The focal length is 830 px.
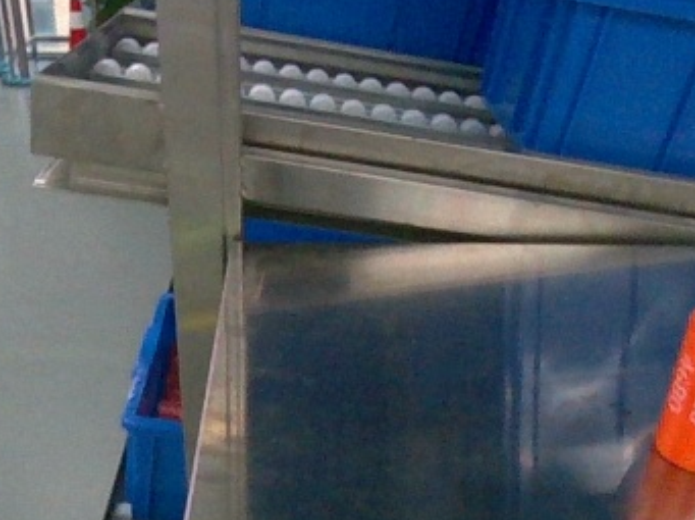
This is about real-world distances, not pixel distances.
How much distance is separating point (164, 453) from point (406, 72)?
62.8cm

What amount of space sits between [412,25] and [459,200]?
569mm

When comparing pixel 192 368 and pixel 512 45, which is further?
pixel 512 45

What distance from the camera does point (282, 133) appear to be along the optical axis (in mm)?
775

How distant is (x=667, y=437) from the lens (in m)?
0.47

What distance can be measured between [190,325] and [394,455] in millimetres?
364

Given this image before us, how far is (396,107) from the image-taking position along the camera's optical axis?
1084mm

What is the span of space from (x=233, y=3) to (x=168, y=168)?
0.14m

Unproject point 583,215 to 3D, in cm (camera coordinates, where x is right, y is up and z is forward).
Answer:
(21.4, 3.9, 78.2)

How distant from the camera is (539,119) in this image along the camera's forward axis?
0.85 meters

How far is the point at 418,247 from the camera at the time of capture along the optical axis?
2.475ft

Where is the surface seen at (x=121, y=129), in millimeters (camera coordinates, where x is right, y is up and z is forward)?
(-205, 117, 748)

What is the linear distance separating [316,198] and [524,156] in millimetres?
200

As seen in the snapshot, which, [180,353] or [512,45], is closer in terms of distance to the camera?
[180,353]

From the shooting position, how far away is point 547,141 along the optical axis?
85.4 cm

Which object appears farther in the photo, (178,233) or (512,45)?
(512,45)

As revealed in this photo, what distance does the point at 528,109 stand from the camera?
2.861 ft

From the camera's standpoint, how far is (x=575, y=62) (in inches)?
32.22

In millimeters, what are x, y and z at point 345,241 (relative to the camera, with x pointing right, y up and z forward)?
(-4, 17, 817)

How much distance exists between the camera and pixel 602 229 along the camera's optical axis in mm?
789

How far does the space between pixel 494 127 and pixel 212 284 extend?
1.448 feet
